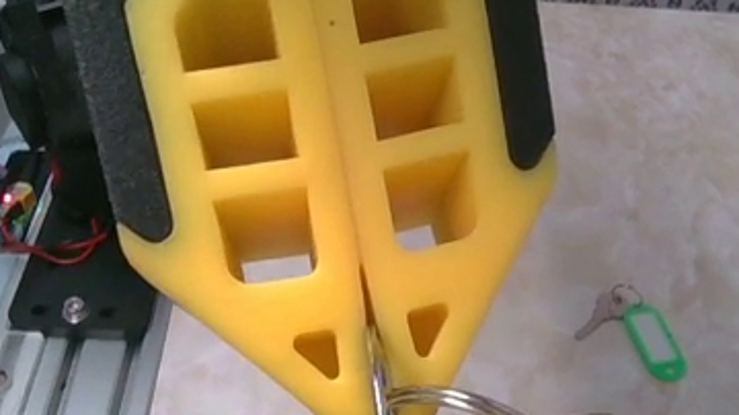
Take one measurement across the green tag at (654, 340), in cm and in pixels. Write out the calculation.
True size ≈ 4.8 cm
Edge pixels: (636, 304), (674, 381)
Apparent size = √((674 - 636)² + (381 - 304)²) = 86 px
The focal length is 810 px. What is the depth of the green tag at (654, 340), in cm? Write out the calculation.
Distance = focal length × true size / apparent size = 810 × 4.8 / 86 = 45.2 cm
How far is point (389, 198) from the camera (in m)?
0.101
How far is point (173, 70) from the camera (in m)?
0.088
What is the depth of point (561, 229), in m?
0.495
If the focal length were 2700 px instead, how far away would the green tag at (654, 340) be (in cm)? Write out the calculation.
Distance = focal length × true size / apparent size = 2700 × 4.8 / 86 = 150.7 cm
